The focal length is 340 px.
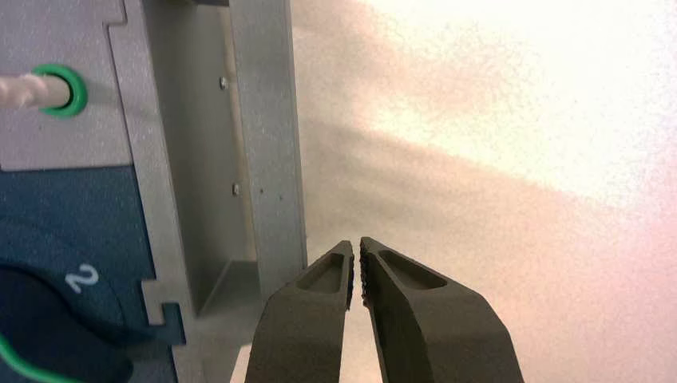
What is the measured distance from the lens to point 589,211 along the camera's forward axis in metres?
0.21

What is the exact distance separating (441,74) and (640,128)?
0.12m

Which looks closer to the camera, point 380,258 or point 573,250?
point 380,258

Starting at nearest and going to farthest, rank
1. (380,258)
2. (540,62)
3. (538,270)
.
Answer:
(380,258) < (540,62) < (538,270)

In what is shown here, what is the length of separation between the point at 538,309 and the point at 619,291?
0.06m

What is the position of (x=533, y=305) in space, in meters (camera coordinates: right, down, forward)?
(0.130, 0.077, 0.222)

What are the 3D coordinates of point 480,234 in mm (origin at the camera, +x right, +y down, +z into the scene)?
(88, 28, 209)

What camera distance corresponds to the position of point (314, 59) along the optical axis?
0.593 feet

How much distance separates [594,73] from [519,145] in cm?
5.6

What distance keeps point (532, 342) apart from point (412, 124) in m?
0.17

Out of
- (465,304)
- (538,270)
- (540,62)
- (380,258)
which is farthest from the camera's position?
(538,270)

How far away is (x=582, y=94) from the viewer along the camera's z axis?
192 millimetres

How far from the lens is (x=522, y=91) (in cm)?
19.0

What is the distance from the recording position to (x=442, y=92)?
18.8 centimetres

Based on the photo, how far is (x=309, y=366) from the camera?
0.07 meters

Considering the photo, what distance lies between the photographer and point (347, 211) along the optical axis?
20.1 cm

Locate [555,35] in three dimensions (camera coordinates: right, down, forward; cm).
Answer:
(11.9, -8.4, 18.4)

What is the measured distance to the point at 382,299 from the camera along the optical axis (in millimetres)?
108

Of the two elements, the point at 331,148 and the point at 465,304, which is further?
the point at 331,148

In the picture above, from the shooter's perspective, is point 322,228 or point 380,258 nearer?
point 380,258

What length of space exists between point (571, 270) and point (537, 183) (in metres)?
0.07

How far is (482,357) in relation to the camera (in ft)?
0.23

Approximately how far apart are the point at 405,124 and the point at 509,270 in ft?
0.38
